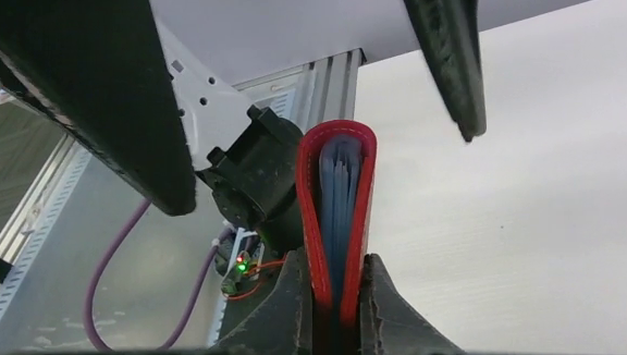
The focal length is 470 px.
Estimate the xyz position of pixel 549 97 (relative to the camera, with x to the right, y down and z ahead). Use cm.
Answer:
(23.9, -8.1, 46.5)

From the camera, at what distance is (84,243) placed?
64.6 cm

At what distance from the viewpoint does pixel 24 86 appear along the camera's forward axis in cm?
12.0

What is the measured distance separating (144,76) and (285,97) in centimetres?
53.0

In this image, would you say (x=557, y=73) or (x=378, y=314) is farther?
(x=557, y=73)

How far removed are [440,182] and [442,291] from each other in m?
0.118

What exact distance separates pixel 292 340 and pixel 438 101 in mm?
491

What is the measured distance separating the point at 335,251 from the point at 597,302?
0.957 ft

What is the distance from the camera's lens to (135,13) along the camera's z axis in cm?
14.8

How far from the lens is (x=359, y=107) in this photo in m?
0.587

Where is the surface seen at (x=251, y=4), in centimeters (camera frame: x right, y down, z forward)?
(-8.1, -23.0, 65.1)

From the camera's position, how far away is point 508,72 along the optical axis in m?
0.513

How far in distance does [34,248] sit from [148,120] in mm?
661

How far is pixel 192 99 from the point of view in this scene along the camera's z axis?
0.358 meters

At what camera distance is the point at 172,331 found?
1.546 ft

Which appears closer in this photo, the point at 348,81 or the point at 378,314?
the point at 378,314

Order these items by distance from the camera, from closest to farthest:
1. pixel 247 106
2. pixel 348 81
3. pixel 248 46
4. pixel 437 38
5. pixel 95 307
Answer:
pixel 437 38, pixel 247 106, pixel 95 307, pixel 348 81, pixel 248 46

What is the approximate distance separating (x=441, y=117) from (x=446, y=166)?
7.4 cm

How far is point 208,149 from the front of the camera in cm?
36.4

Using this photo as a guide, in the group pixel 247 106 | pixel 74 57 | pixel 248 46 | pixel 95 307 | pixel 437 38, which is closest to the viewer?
pixel 437 38

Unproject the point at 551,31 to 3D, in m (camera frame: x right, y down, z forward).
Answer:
(0.272, -0.167, 0.530)

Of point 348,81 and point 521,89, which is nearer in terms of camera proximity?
point 521,89

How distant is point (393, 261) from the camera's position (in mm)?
418
